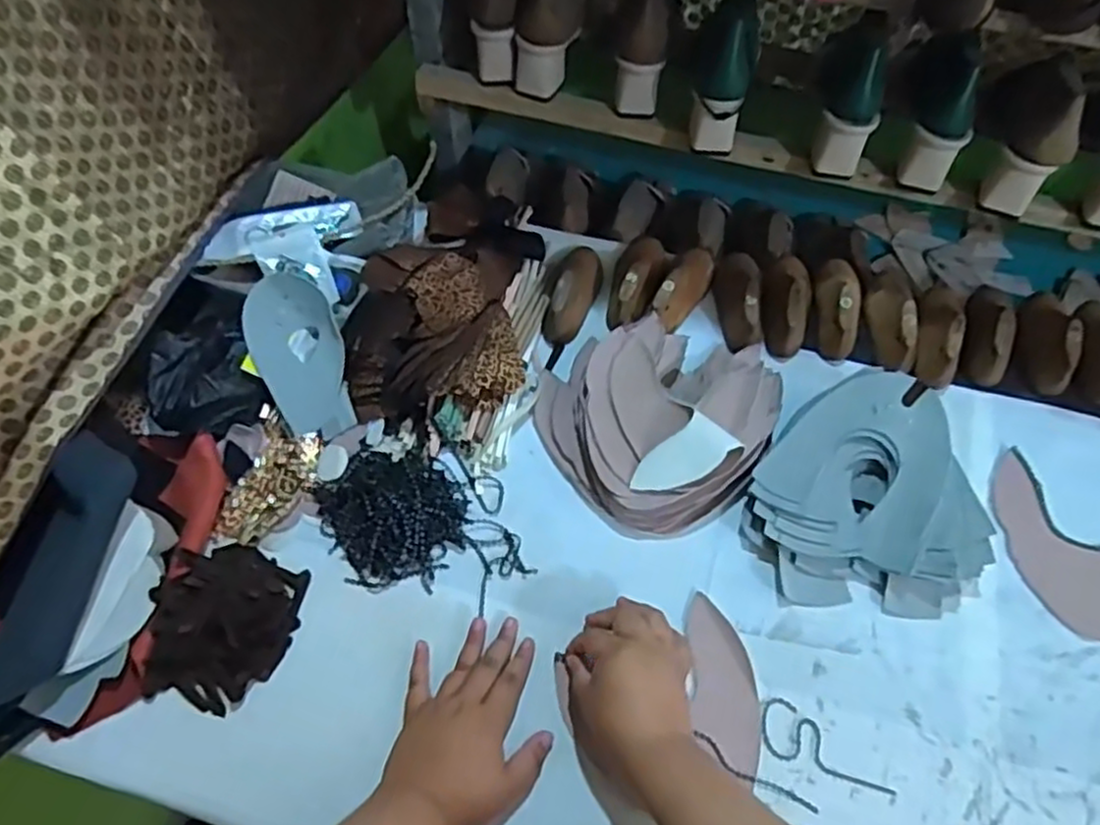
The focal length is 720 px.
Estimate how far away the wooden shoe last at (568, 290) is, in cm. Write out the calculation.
Edge pixels: (591, 248), (545, 341)
Actual size ~ 11.7 cm
Apparent size = sqrt((591 - 545)**2 + (341 - 248)**2) = 104 px
Distance = focal length * actual size / apparent size = 720 * 11.7 / 104 = 81.0 cm
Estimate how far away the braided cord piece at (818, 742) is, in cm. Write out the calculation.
Edge pixels: (763, 700), (896, 798)
Actual size ~ 13.4 cm
Apparent size = sqrt((896 - 763)**2 + (798 - 700)**2) = 165 px
Distance = focal length * actual size / apparent size = 720 * 13.4 / 165 = 58.5 cm
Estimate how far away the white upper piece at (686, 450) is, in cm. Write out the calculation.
Edge pixels: (637, 490), (714, 422)
Actual size ~ 9.4 cm
Apparent size = sqrt((714 - 637)**2 + (490 - 422)**2) = 103 px
Distance = focal length * actual size / apparent size = 720 * 9.4 / 103 = 65.7 cm
